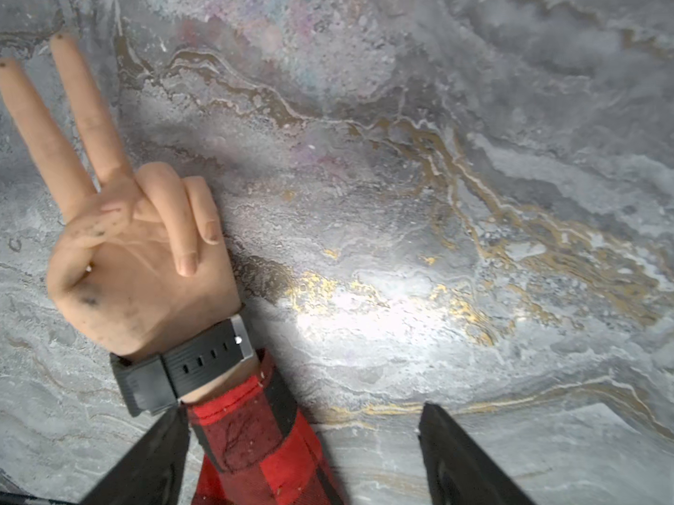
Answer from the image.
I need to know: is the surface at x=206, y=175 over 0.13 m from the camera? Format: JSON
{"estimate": true}
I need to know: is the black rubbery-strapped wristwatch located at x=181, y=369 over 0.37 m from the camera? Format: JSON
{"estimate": false}
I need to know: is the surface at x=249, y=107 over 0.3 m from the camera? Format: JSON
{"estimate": false}
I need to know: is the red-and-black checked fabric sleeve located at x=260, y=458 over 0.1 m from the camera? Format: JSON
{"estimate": true}
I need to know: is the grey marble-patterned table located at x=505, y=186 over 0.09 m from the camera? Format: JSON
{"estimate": true}
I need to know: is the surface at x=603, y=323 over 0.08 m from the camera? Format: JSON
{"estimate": true}
